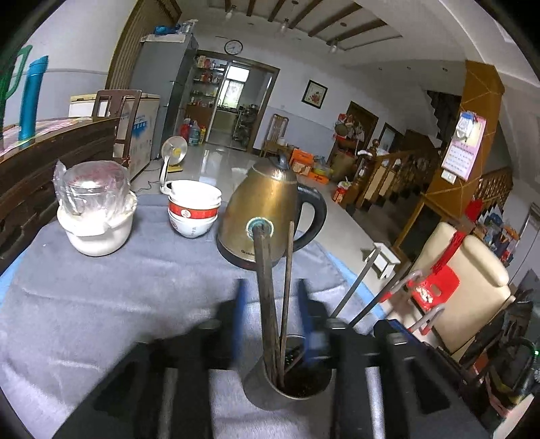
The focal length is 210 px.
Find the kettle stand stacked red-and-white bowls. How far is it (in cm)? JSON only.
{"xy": [194, 209], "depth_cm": 39.0}
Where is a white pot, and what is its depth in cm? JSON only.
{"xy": [98, 226], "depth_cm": 25.5}
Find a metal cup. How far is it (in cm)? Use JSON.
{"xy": [287, 382], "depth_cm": 19.1}
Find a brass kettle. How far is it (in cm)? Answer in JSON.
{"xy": [270, 209], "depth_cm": 38.0}
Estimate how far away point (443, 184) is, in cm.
147.6
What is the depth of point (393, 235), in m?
2.325
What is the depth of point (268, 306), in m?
0.174
